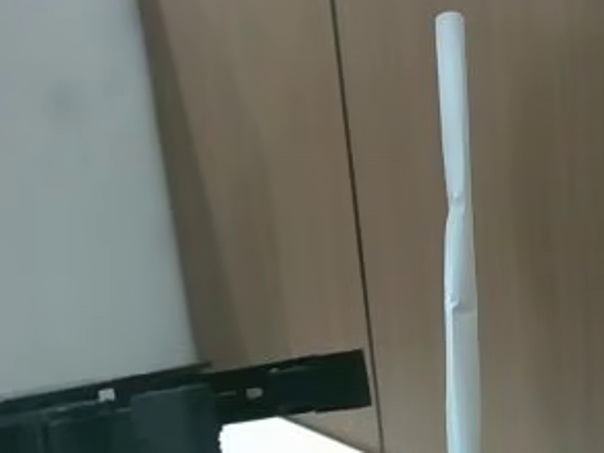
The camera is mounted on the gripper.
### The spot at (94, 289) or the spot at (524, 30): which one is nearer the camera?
The spot at (524, 30)

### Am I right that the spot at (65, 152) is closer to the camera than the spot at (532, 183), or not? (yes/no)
No

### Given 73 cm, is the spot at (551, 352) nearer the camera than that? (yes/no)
Yes

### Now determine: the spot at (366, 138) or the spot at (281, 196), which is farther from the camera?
The spot at (281, 196)

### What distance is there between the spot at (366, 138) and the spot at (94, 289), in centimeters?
42.3 cm

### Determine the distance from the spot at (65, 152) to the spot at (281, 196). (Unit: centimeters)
27.0 cm

